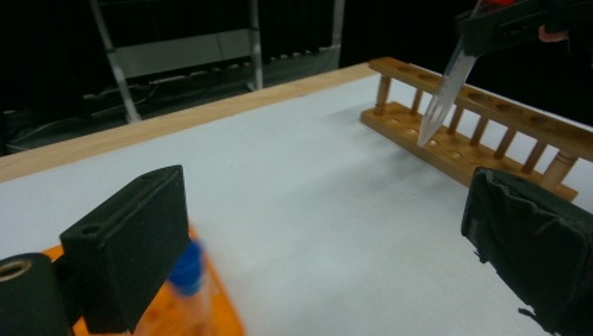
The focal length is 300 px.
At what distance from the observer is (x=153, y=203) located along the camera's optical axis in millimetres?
72

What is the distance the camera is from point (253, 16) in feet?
5.379

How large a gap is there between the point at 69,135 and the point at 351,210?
1.739m

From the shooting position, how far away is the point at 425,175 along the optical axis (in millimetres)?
336

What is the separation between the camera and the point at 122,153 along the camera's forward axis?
0.361 meters

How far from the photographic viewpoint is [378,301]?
0.721ft

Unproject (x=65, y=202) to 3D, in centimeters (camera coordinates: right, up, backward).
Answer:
(-22.7, -3.3, -29.5)

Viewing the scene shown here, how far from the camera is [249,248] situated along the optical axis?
0.839ft

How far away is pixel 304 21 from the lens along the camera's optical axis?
7.742ft

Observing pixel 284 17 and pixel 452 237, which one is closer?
pixel 452 237

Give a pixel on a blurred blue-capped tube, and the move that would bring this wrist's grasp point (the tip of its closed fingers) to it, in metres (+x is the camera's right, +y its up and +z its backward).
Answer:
(188, 279), offset (-0.050, -0.034, 0.001)

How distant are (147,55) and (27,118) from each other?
78.8 centimetres

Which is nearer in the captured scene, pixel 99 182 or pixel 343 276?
pixel 343 276

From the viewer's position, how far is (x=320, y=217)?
11.21 inches

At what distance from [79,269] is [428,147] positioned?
0.357 m

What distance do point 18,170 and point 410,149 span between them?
18.54 inches

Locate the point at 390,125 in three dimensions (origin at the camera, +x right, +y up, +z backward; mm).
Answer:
(122, 56, -392)

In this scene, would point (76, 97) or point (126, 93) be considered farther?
point (126, 93)
